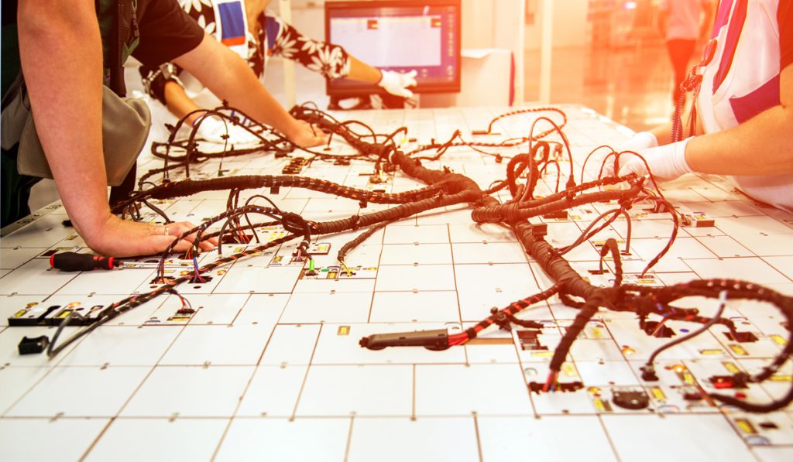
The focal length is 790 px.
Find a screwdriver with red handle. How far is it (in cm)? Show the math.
Position in the image: (81, 261)
Edges: (50, 261), (121, 262)
Size in the image = √((121 − 50)² + (262 − 261)²) = 71 px
Real size ≈ 11.3 cm
Depth = focal length × real size ÷ size in the image = 790 × 11.3 ÷ 71 = 125.7 cm
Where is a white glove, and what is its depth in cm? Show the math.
Position in the image: (659, 162)
Edges: (619, 166), (685, 159)
Size in the image = √((685 − 619)² + (166 − 159)²) = 66 px
Real size ≈ 12.4 cm
Depth = focal length × real size ÷ size in the image = 790 × 12.4 ÷ 66 = 148.4 cm
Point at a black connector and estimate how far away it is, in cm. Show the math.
Position in the image: (408, 340)
Edges: (359, 342), (448, 338)
Size in the image = √((448 − 359)² + (342 − 338)²) = 89 px
Real size ≈ 11.6 cm
Depth = focal length × real size ÷ size in the image = 790 × 11.6 ÷ 89 = 103.0 cm
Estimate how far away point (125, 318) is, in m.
1.129
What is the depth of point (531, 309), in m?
1.111
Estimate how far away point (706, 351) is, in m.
1.003
